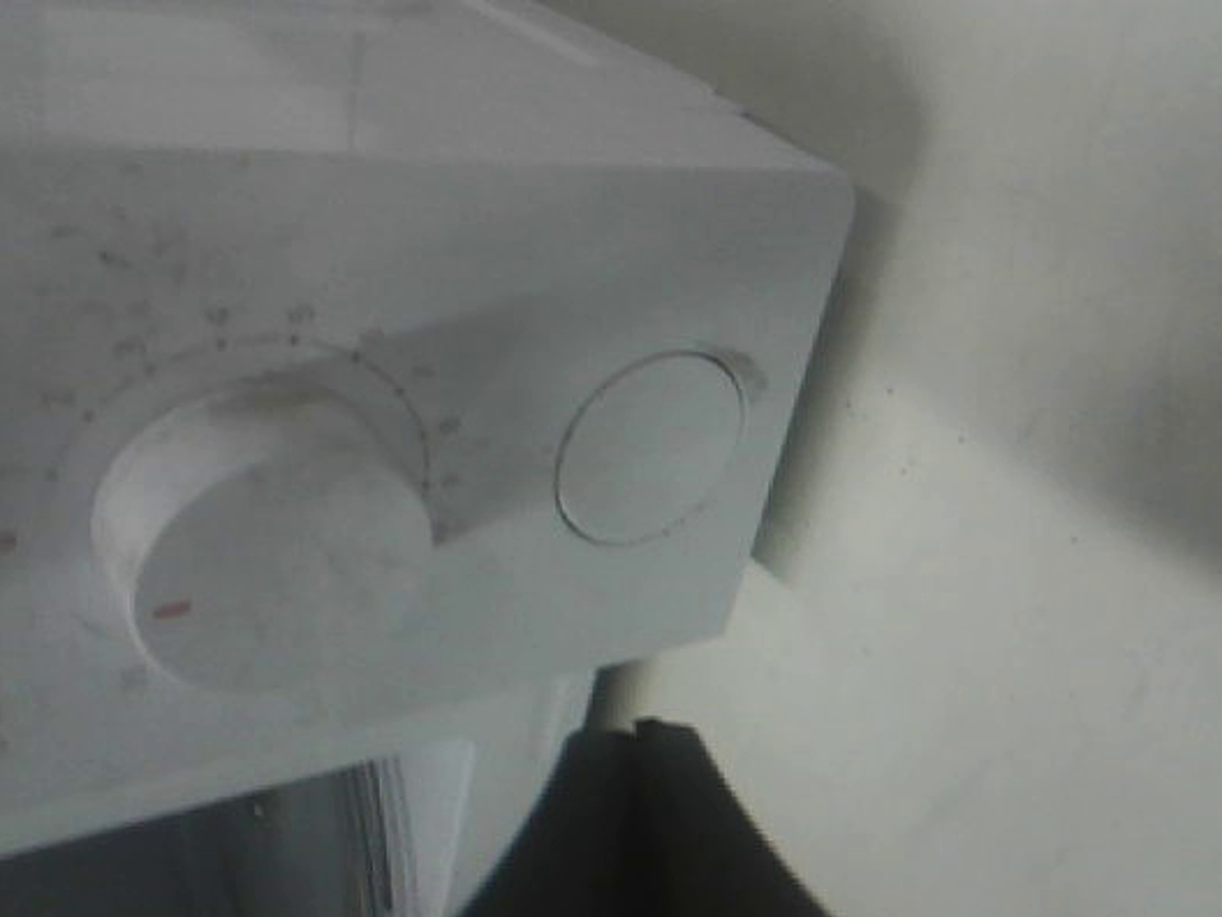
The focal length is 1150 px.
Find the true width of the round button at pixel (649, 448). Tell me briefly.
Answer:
Width-wise, the round button at pixel (649, 448) comes in at 3.5 centimeters.
